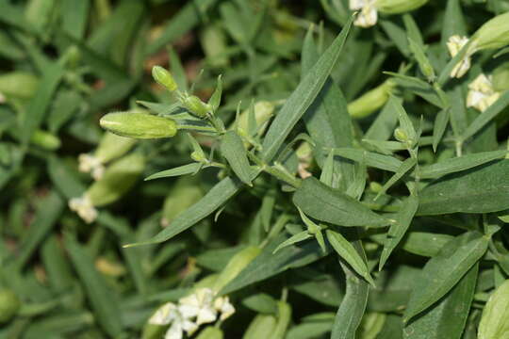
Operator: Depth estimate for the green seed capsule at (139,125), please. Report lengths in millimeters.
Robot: 242
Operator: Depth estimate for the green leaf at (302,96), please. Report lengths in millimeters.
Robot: 255
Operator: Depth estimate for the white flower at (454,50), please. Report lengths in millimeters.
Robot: 270
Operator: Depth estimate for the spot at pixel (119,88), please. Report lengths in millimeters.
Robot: 360
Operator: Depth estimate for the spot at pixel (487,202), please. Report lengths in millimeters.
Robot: 247
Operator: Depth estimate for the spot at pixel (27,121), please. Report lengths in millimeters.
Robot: 348
